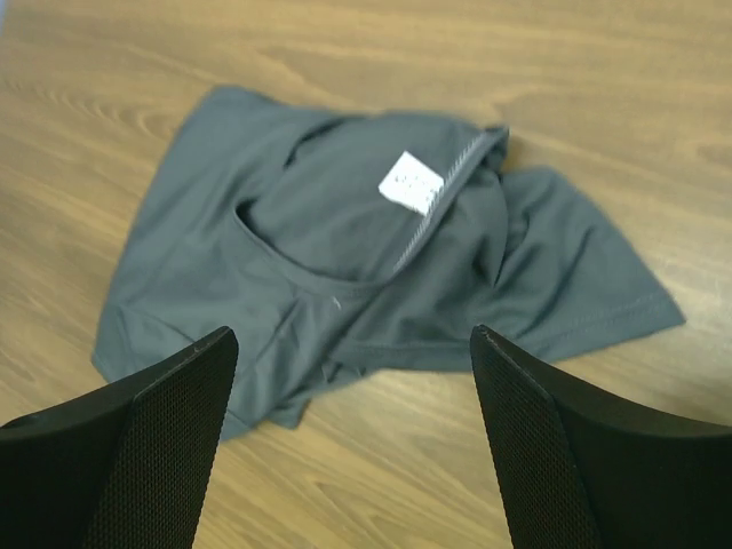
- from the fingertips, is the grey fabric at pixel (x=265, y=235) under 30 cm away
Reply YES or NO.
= YES
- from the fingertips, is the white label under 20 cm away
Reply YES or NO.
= YES
